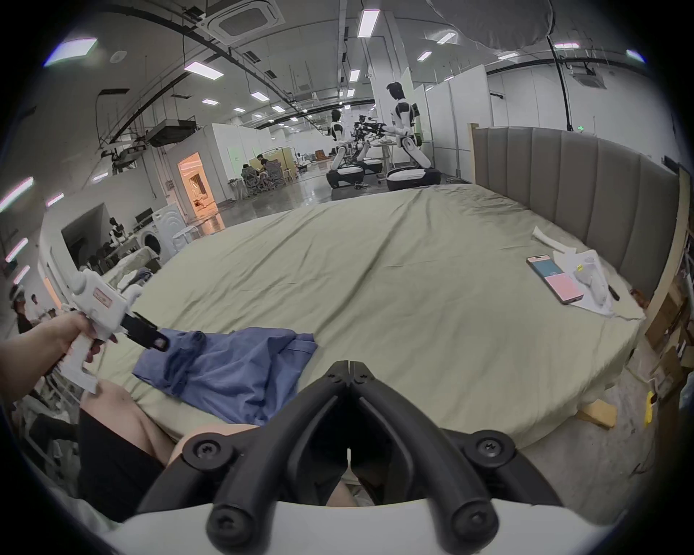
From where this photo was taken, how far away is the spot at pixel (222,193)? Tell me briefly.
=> Close to 248.1 inches.
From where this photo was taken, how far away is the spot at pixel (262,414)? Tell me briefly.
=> Close to 8.5 inches.
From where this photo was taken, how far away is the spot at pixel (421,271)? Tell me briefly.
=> Close to 16.9 inches.
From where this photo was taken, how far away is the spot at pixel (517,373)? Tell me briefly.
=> Close to 7.8 inches.
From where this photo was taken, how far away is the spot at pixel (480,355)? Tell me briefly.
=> Close to 9.5 inches.
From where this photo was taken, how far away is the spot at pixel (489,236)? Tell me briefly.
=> Close to 19.6 inches.
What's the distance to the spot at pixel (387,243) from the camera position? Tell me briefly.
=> I'd say 22.0 inches.
